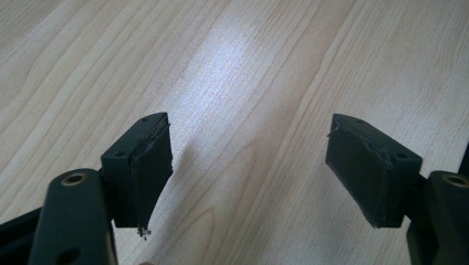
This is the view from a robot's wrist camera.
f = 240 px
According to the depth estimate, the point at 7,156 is 12.1cm from the camera.
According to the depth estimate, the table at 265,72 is 13.7cm from the camera.
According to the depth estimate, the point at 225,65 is 13.7cm from the camera.
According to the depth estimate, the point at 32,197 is 11.7cm from the camera.
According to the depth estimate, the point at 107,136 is 12.6cm from the camera.
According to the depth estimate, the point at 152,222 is 11.7cm from the camera.
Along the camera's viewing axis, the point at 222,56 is 13.8cm out.
